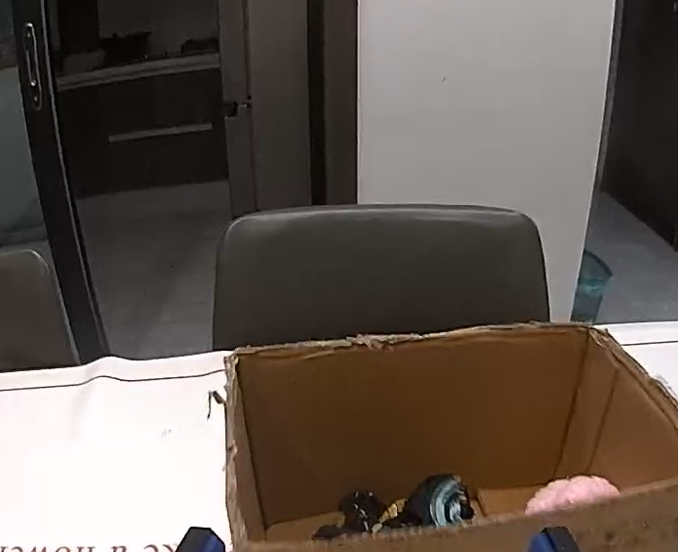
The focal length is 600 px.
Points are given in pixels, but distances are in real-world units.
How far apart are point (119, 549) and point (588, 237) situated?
2800 millimetres

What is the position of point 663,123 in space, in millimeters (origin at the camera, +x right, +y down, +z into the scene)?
(1681, -876, 2788)

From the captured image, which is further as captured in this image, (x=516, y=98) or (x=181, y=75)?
(x=181, y=75)

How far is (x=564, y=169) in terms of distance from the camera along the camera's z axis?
4.585 ft

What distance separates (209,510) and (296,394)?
14.6 centimetres

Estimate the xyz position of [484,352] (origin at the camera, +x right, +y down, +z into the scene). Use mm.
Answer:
(90, 46, 361)

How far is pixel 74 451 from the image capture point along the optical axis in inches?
18.99

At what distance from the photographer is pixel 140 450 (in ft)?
1.58

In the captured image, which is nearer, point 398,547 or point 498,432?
point 398,547

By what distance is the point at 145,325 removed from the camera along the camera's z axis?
208.0 cm

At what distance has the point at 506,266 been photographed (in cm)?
66.4

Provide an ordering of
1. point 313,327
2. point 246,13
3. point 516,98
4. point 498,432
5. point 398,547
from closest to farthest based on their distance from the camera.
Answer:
point 398,547 → point 498,432 → point 313,327 → point 516,98 → point 246,13

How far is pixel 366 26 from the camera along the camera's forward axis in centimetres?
123.0

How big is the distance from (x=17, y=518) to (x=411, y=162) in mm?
1150

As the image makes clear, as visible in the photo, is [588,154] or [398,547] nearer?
[398,547]

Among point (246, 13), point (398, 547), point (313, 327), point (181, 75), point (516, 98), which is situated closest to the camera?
point (398, 547)

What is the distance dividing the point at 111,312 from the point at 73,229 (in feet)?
2.49

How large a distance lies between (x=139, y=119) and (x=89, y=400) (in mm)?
2919

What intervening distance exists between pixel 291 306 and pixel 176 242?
7.272ft

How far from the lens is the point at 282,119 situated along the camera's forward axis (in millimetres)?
1509

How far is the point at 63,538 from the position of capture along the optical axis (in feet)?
1.29

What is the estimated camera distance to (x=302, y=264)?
65.6 cm

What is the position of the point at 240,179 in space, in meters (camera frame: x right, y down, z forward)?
(-0.272, -0.272, 1.643)
